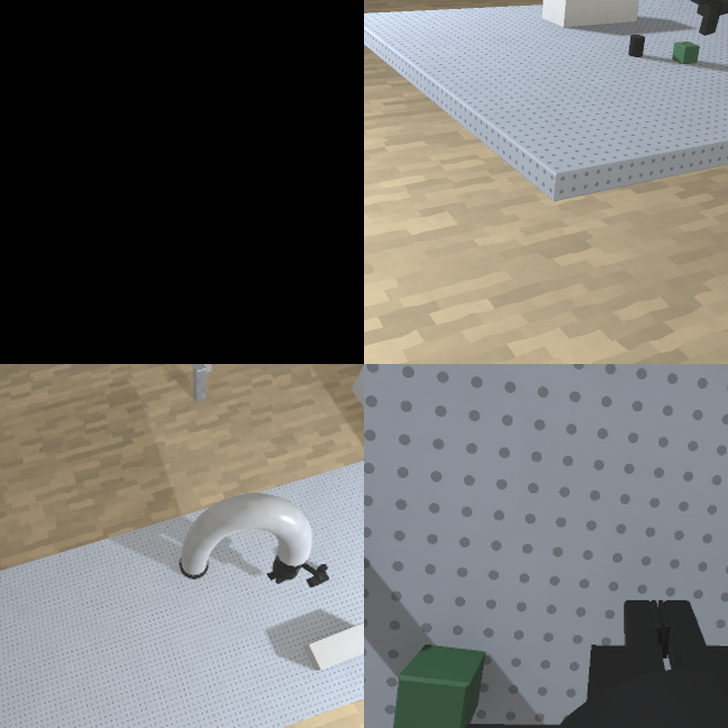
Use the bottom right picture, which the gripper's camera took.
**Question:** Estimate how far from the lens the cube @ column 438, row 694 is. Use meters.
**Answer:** 0.152 meters

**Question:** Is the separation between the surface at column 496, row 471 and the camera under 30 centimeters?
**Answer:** yes

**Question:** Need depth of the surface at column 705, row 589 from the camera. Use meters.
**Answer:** 0.162 meters

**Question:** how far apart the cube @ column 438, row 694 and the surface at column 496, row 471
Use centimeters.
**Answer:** 9.2 centimeters

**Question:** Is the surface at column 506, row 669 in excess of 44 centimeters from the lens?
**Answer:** no

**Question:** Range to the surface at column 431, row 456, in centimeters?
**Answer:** 16.0 centimeters

